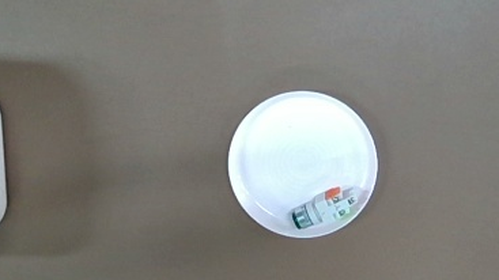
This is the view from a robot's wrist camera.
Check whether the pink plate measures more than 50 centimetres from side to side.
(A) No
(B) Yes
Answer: A
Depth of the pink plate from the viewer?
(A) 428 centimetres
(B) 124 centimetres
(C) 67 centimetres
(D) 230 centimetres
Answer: C
